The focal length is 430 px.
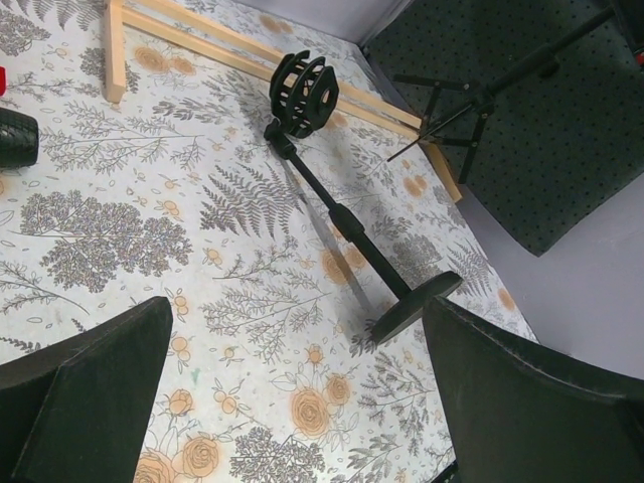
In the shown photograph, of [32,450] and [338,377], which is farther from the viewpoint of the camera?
[338,377]

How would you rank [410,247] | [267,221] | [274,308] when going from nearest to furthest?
[274,308] → [267,221] → [410,247]

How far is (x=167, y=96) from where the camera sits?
467 millimetres

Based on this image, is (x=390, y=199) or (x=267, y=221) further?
(x=390, y=199)

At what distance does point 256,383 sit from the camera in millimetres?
354

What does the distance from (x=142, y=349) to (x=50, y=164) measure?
29.5cm

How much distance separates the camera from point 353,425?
1.290ft

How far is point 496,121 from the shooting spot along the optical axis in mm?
739

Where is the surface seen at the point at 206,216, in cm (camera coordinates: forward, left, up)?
(41.3, 11.1, 2.4)

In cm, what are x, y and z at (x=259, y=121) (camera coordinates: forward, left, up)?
(54.7, 8.0, 15.2)

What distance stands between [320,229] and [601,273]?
0.51 m

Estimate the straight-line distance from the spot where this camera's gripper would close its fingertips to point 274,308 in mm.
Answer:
264

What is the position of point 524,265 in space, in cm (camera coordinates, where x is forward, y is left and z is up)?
(79.5, -36.7, -4.3)

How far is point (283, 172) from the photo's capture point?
0.53 metres

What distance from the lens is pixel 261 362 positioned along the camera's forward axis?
1.204 feet

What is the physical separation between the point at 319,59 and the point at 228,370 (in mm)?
360

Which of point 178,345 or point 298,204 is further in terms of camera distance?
point 298,204

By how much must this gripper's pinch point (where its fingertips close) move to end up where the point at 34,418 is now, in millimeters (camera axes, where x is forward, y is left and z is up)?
(-79, 40, -9)

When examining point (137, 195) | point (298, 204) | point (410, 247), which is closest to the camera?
point (137, 195)

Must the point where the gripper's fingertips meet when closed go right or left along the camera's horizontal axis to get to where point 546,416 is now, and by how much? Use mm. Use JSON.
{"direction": "right", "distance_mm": 47}

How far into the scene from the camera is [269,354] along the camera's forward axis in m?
0.38

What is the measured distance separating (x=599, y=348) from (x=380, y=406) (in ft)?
1.68

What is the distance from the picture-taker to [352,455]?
376 mm

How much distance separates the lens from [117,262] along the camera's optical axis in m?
0.33

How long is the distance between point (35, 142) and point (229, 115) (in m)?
0.25

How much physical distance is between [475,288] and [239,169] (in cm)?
40.7

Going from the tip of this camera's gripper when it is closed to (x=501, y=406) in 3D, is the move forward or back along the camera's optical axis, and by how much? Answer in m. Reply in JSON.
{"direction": "back", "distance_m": 0.055}
